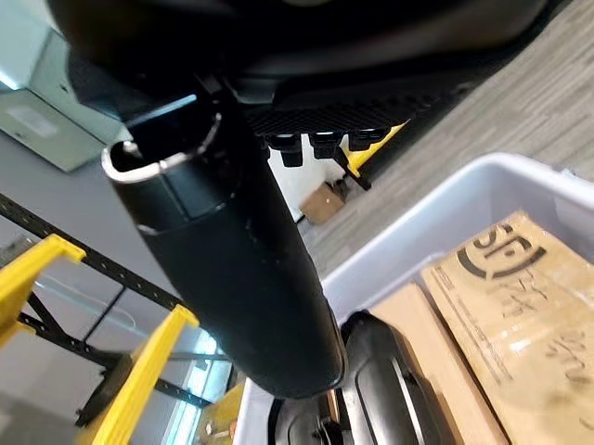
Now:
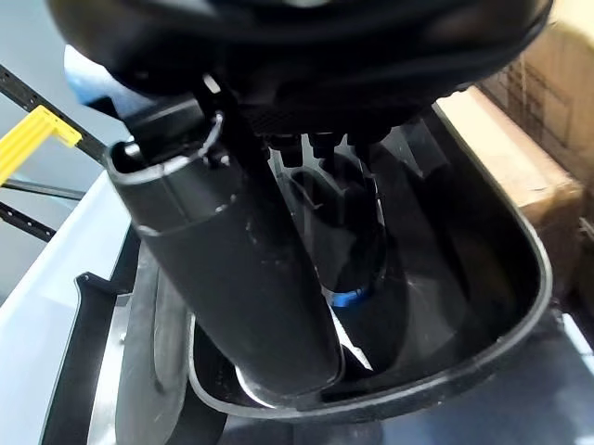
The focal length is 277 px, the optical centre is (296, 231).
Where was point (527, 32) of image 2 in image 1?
on the gripper
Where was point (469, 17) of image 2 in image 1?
on the gripper
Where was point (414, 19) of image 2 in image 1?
on the gripper
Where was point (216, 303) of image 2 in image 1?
on the gripper
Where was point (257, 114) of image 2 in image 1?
on the gripper
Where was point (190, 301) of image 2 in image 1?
on the gripper
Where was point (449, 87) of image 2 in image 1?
on the gripper
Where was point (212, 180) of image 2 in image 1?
on the gripper
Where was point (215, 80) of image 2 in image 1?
on the gripper
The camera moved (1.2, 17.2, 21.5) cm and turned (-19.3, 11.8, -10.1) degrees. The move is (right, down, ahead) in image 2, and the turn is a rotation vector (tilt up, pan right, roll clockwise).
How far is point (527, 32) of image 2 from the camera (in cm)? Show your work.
Match in image 1: it moves with the camera, so can't triangulate
Depth by eye ~ 4.3 cm
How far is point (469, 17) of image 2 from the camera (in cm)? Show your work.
Match in image 1: it moves with the camera, so can't triangulate
Depth by eye ~ 4.0 cm
